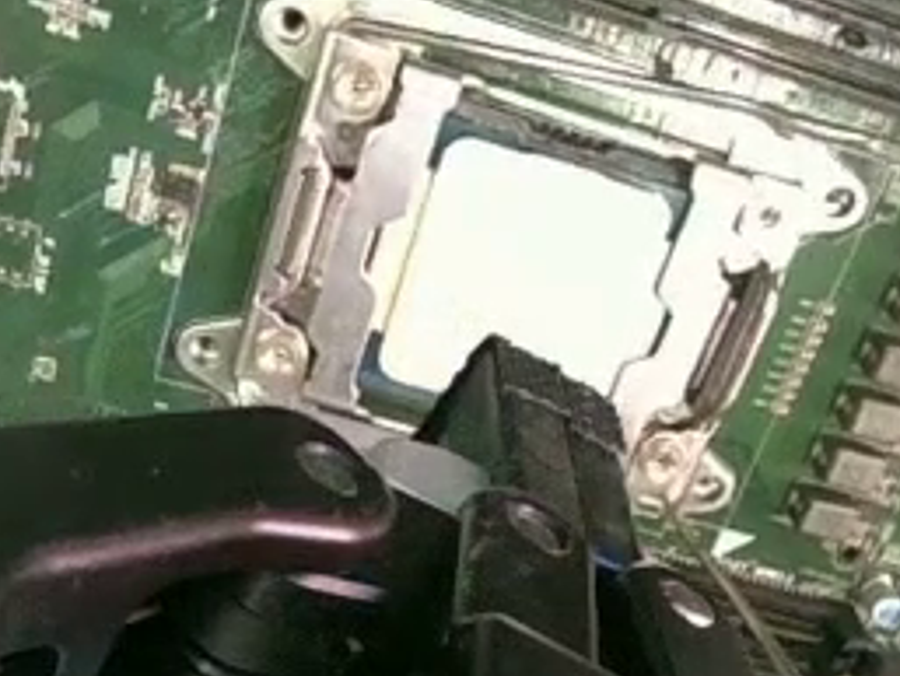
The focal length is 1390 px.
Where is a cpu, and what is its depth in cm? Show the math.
Pixel: (523, 267)
Opposite edges: (388, 248), (660, 316)
Size in pixels = √((660 - 388)² + (316 - 248)²) = 280 px
Real size ≈ 4.7 cm
Depth = focal length × real size / size in pixels = 1390 × 4.7 / 280 = 23.3 cm
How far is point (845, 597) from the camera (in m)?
0.270
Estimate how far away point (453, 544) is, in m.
0.124
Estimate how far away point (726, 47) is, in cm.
21.9
